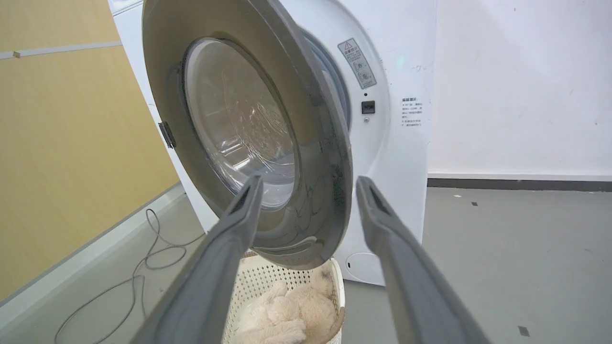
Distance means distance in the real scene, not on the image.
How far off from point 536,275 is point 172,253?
114.4 centimetres

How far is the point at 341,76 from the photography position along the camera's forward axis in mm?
396

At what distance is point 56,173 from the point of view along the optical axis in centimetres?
79.0

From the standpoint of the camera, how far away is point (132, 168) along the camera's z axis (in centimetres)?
103.2

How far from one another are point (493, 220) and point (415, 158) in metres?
0.59

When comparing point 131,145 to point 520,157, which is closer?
point 520,157

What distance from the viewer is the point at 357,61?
37.5cm

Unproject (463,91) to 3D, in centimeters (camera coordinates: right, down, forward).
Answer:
(52.4, -26.3, 75.4)

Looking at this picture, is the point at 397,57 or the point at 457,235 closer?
the point at 397,57

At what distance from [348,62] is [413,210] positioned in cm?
30.1

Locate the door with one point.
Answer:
[248,129]

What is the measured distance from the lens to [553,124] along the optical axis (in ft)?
2.34

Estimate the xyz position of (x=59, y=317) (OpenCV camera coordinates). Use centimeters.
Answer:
(-78.1, 46.9, 68.5)

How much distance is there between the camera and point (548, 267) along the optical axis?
57.6cm

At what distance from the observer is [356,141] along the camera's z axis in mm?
442

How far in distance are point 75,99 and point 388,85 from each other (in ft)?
3.61

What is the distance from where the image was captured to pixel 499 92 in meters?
0.72

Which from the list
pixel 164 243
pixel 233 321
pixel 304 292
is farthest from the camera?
pixel 164 243
